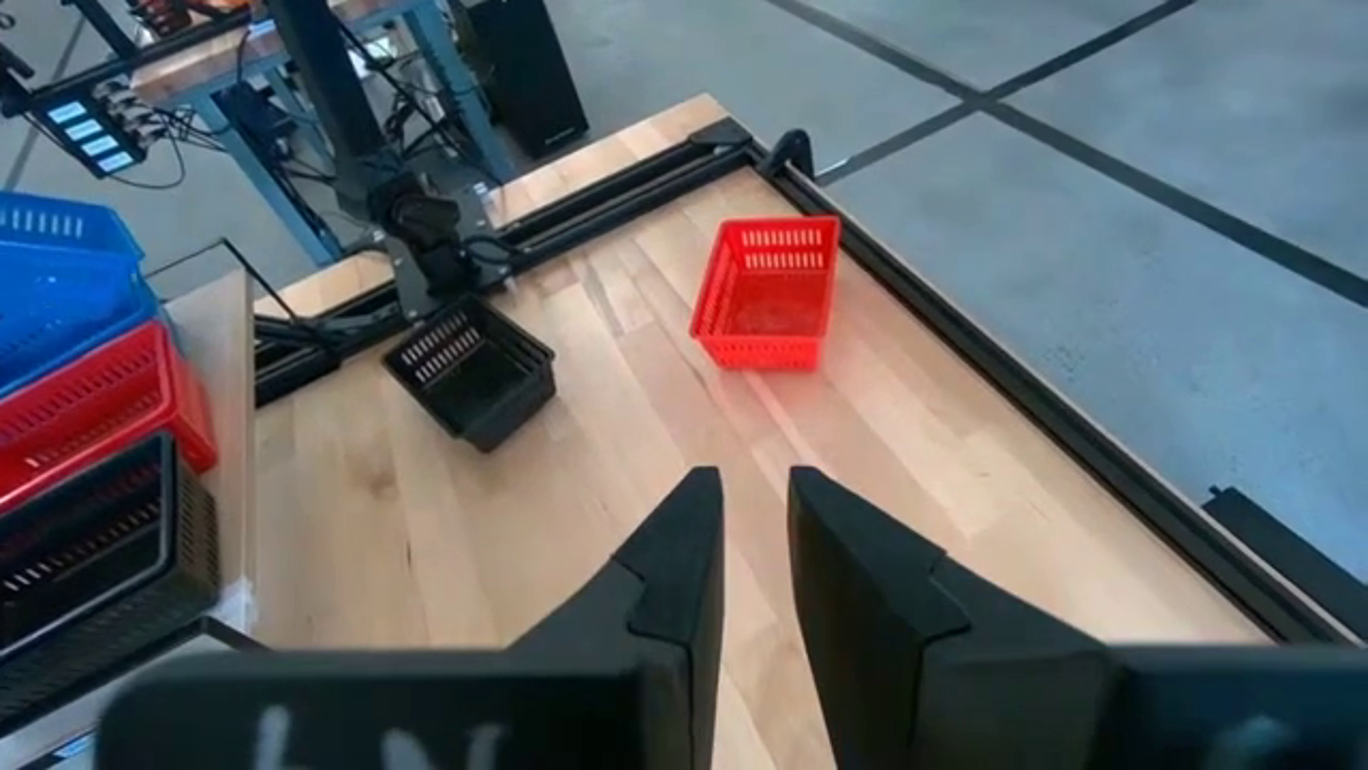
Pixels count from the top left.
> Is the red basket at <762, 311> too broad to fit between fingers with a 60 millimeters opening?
yes
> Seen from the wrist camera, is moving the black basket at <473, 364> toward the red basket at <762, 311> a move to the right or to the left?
right
